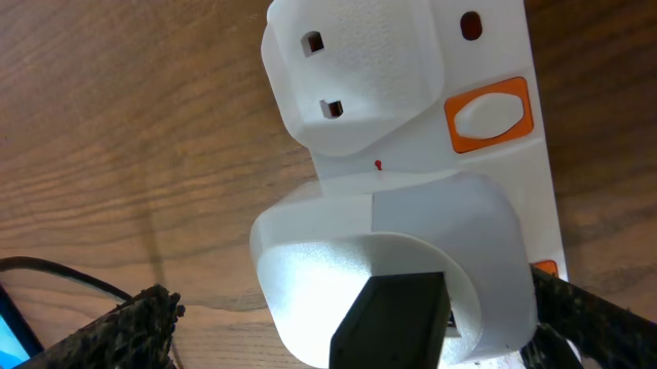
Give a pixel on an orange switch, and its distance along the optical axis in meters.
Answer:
(492, 115), 0.086 meters

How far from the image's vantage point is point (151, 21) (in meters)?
0.14

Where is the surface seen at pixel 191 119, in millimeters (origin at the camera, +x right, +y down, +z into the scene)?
(-61, -29, 151)

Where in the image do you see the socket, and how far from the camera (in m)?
[493, 51], 0.082 m

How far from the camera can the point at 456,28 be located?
0.08 metres

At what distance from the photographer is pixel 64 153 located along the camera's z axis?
19.0cm

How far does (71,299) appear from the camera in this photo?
241mm

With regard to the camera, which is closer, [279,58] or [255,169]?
[279,58]

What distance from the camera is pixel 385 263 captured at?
0.07 m

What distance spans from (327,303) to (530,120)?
7.0cm

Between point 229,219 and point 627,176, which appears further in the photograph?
point 229,219

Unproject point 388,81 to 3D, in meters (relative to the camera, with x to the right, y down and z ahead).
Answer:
(0.017, -0.027, 0.087)

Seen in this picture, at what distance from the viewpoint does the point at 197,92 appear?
145 mm

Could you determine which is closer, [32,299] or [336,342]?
[336,342]

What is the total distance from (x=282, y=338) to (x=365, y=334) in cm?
4.8

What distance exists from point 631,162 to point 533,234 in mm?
39

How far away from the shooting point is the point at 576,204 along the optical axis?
0.11m

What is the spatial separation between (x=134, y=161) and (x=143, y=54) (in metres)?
0.06

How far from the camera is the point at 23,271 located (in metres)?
0.25

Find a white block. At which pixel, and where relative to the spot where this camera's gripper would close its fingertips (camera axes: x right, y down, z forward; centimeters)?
(354,76), offset (0.8, -6.4, -0.5)
